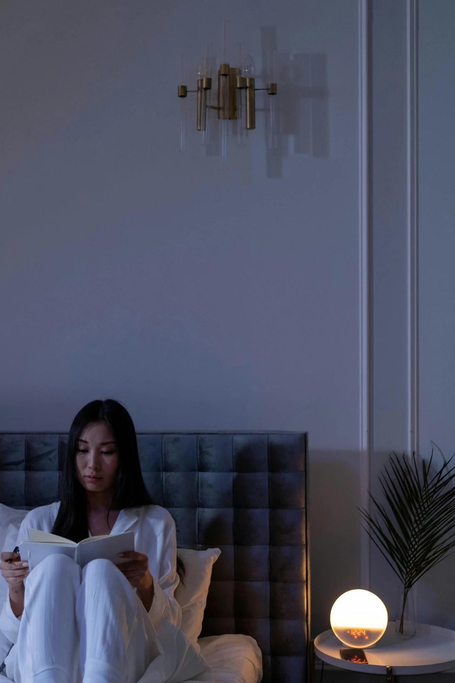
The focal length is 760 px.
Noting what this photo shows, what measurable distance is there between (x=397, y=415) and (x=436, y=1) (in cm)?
146

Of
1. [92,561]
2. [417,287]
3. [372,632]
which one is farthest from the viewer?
[417,287]

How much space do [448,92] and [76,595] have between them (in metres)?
2.10

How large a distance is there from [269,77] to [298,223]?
53cm

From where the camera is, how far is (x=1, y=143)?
293cm

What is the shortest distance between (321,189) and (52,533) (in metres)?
1.50

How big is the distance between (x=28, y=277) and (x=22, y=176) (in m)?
0.38

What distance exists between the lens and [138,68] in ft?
9.42

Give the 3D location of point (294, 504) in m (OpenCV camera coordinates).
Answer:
(0.22, 0.53, 2.45)

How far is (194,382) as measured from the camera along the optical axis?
2755 mm

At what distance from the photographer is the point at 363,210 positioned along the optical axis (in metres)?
2.72

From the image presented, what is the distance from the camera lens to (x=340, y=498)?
8.71 feet

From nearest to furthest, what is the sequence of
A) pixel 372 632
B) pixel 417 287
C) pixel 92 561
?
pixel 92 561, pixel 372 632, pixel 417 287

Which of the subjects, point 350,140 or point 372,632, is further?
point 350,140

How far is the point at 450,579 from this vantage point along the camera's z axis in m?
2.59

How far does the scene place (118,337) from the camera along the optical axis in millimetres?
2813

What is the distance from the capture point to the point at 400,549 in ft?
8.14

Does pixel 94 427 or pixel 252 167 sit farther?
pixel 252 167

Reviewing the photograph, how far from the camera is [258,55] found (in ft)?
9.21

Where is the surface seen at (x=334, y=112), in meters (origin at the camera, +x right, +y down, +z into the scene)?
(0.38, -0.81, 2.77)

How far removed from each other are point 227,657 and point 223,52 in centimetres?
207

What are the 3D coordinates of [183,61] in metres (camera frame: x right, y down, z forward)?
(-0.16, -1.01, 2.84)
